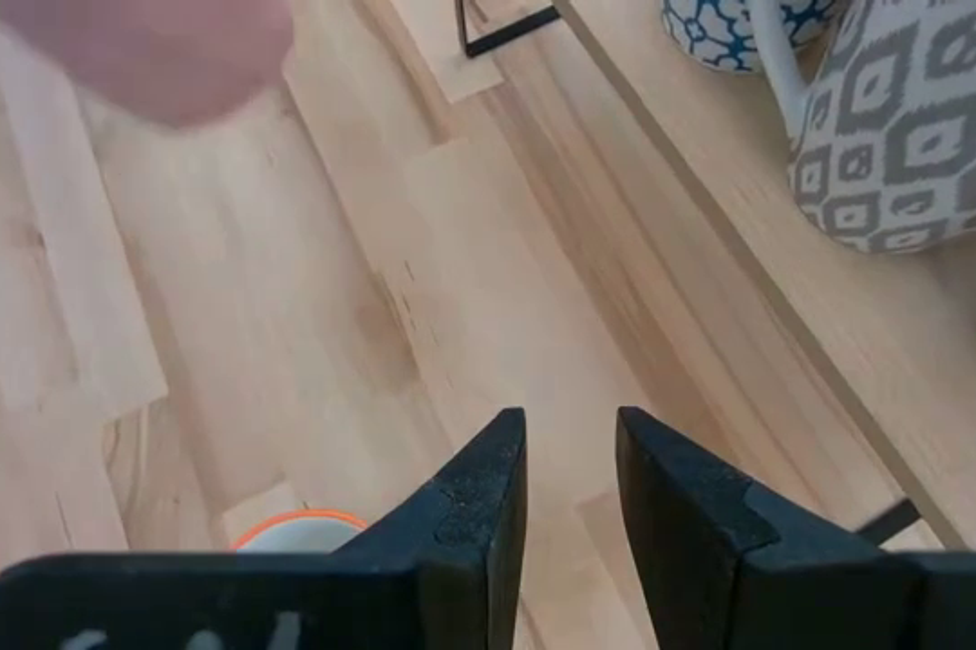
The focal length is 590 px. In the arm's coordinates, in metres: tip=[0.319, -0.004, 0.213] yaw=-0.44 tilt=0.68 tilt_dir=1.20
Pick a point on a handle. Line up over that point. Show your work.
Handle: at (772, 42)
Going straight down, the gripper lands at: (563, 491)
Offset right in the image ≈ 0.068 m
Offset up in the image ≈ 0.129 m
Image right, in the arm's axes = (cos(yaw), sin(yaw)) = (cos(-0.44), sin(-0.44)) = (0.905, -0.426)
Image up, in the arm's axes = (-sin(yaw), cos(yaw)) = (0.426, 0.905)
Move = offset right × image right + offset up × image up = 0.068 × (0.905, -0.426) + 0.129 × (0.426, 0.905) = (0.116, 0.088) m
Goal = tip + move = (0.319, -0.004) + (0.116, 0.088) = (0.435, 0.084) m
Distance to move = √(0.116² + 0.088²) = 0.146 m
Lined up already (within 0.02 m)? 0.146 ≥ 0.02, so no
